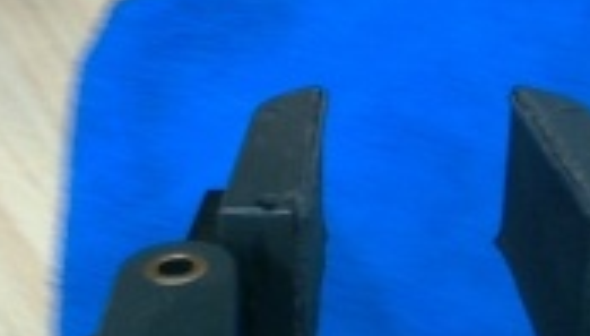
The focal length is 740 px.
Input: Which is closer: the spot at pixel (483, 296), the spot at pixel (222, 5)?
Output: spot at pixel (483, 296)
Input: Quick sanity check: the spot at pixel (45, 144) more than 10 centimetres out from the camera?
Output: Yes
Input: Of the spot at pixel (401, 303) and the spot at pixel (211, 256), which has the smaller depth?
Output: spot at pixel (211, 256)
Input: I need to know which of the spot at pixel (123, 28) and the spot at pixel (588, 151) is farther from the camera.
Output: spot at pixel (123, 28)
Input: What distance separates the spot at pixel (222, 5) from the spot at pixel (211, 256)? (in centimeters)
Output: 15.5
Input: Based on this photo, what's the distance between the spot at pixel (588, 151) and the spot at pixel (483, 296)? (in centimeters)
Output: 8.3
